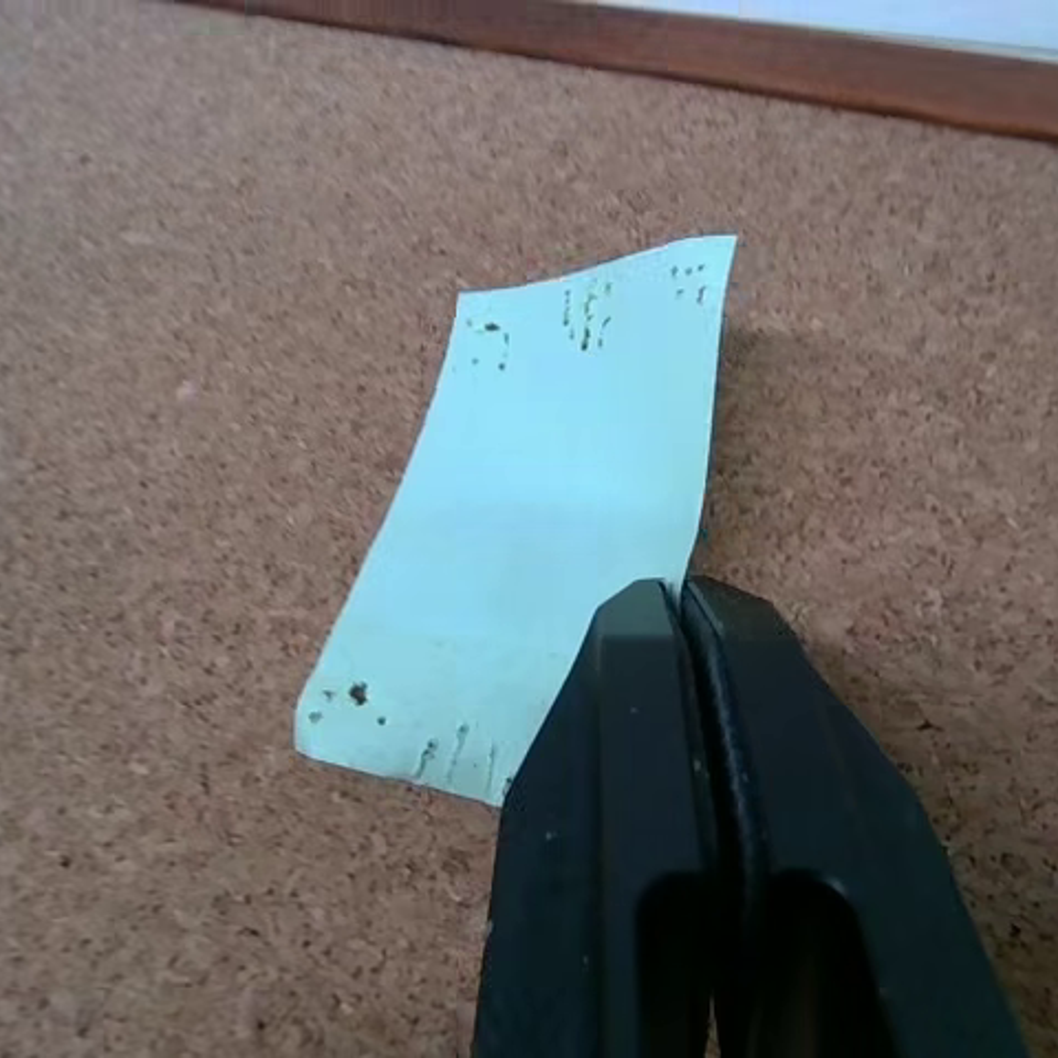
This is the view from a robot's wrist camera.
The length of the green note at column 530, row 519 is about 8 cm.
